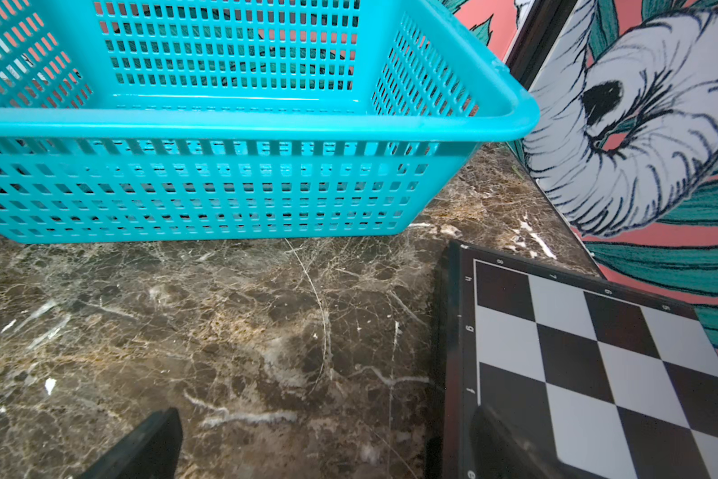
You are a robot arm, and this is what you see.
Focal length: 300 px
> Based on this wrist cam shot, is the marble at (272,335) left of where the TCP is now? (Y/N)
Y
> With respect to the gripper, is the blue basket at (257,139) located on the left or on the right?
Left
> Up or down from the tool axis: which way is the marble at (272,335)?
Down
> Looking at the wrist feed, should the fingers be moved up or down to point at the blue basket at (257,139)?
Up
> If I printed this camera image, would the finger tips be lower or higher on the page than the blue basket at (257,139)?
Lower
